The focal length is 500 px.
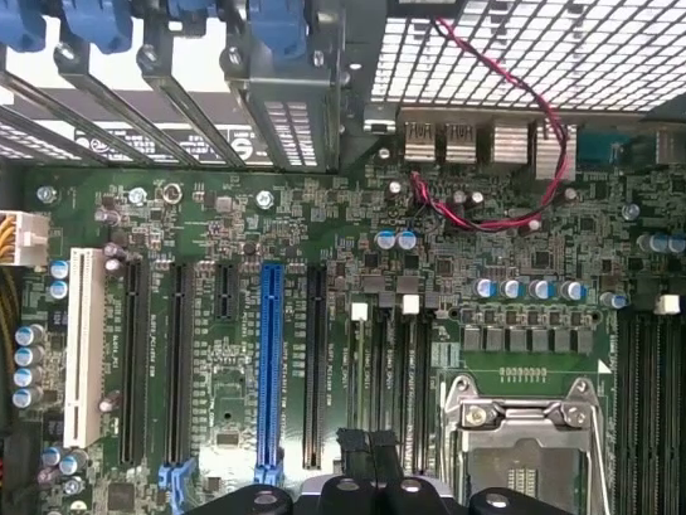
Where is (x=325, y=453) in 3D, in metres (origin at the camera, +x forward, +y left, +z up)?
(0.224, 0.008, -0.089)

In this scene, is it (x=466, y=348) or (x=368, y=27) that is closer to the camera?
(x=368, y=27)

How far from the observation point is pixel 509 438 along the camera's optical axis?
21.9cm

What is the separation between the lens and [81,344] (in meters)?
0.212

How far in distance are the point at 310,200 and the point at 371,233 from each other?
0.106ft

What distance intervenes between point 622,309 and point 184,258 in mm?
203

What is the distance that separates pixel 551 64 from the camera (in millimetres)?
154

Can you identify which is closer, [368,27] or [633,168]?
[368,27]

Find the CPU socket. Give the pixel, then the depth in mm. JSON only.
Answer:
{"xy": [528, 440], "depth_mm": 223}

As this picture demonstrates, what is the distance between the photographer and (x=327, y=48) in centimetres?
11.9

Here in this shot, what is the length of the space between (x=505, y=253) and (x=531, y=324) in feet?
0.114

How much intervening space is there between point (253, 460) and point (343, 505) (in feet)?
0.486

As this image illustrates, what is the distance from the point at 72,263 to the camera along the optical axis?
212mm

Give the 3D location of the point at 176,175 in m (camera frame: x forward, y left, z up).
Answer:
(0.229, 0.077, 0.038)

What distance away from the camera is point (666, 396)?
0.225 meters

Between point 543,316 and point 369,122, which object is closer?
point 369,122

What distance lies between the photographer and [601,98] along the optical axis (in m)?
0.184

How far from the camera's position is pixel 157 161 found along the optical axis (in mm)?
222
